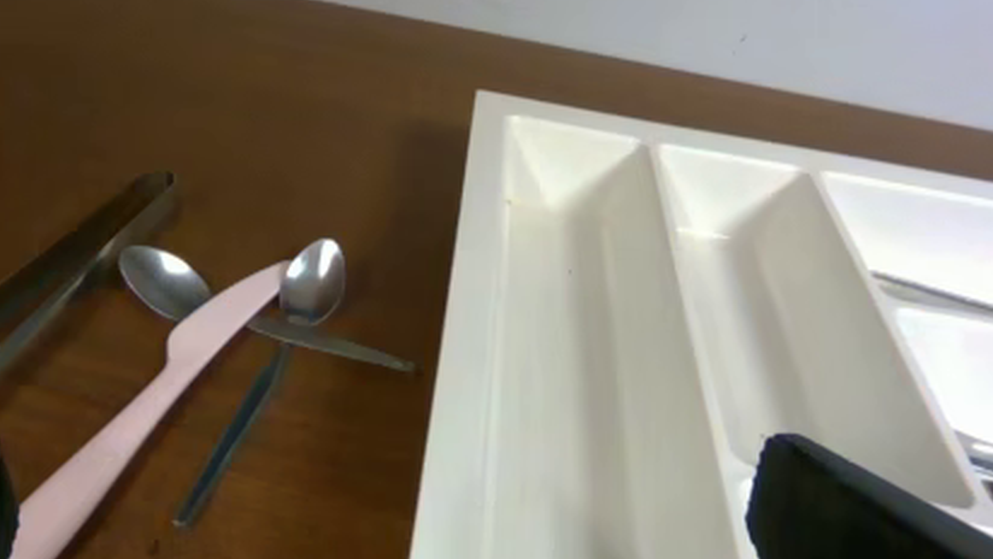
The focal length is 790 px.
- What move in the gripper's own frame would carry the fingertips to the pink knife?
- 10.6 cm left, 12.6 cm down, 11.1 cm forward
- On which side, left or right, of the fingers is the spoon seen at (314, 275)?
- left
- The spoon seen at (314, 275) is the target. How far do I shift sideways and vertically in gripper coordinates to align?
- 3.1 cm left, 10.0 cm down
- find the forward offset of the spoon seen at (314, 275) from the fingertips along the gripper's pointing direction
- 21.2 cm
